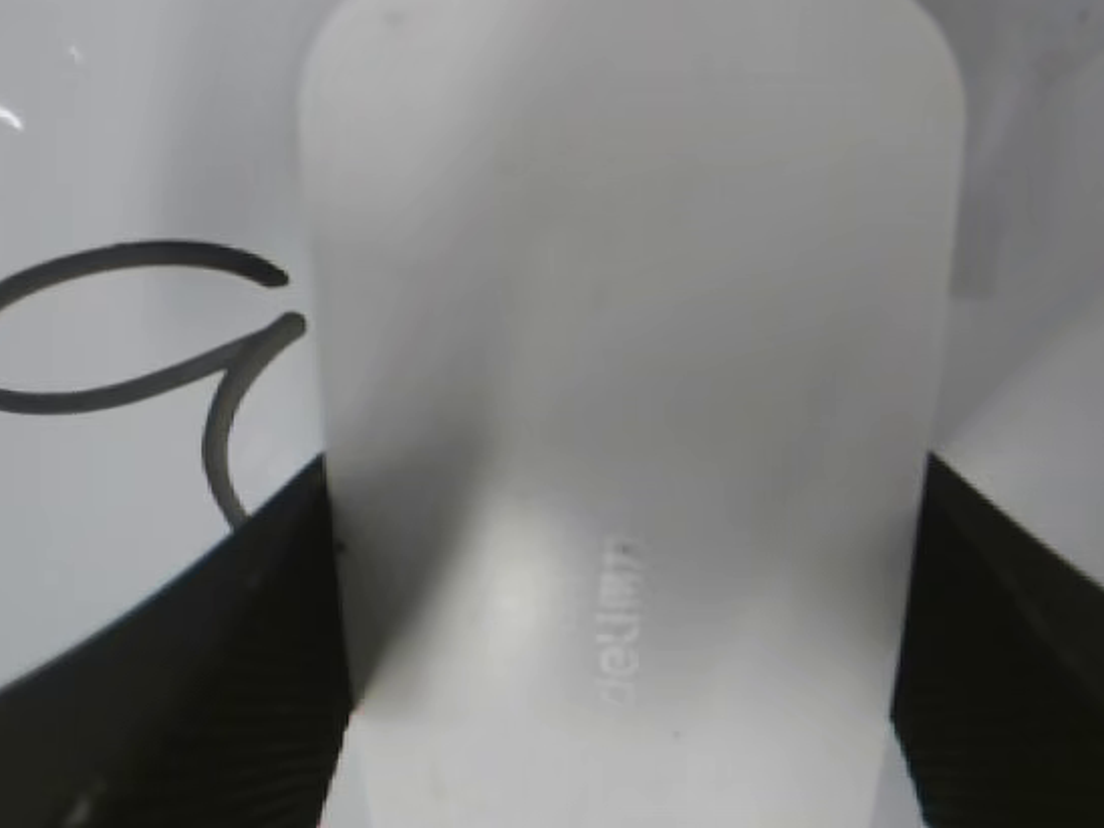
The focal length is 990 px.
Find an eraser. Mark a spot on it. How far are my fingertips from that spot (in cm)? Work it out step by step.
Where the fingertips would meet: at (617, 515), depth: about 12.1 cm
Eraser: at (633, 367), depth: about 9.5 cm
Forward = object depth - fingertip depth = 9.5 - 12.1 = -2.6 cm
Right of the fingertips: about 0.2 cm
Down from the fingertips: about -2.0 cm
Straight-line distance = sqrt(forward^2 + right^2 + down^2) = sqrt((-2.6)^2 + 0.2^2 + (-2.0)^2) = 3.3 cm
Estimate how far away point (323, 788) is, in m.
0.101
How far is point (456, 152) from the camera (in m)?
0.089
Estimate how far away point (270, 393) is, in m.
0.152
